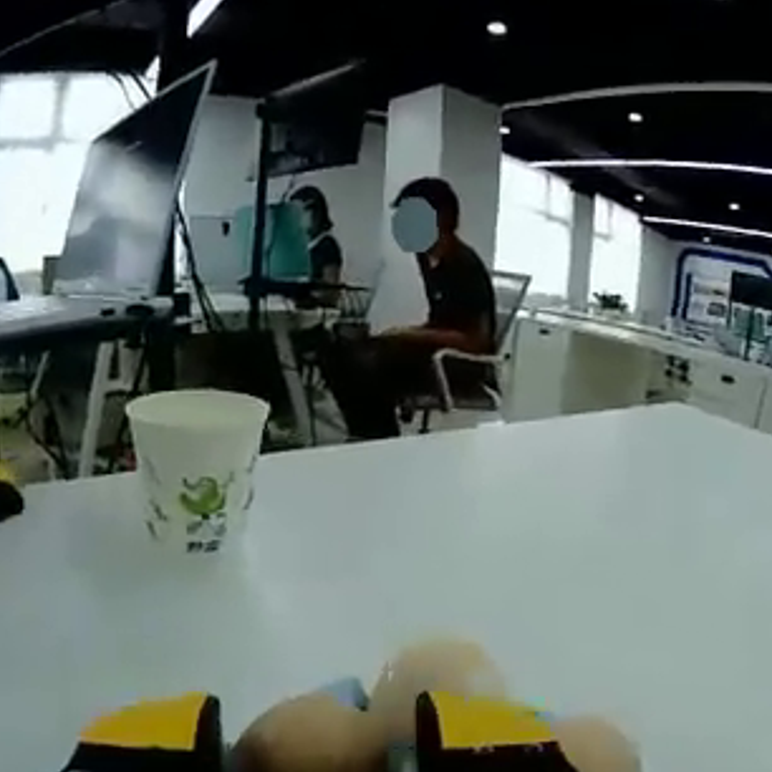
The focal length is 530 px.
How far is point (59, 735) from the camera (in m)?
0.158
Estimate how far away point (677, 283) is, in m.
5.577
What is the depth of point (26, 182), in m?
3.538
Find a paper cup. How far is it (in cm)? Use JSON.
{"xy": [198, 440], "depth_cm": 24.0}
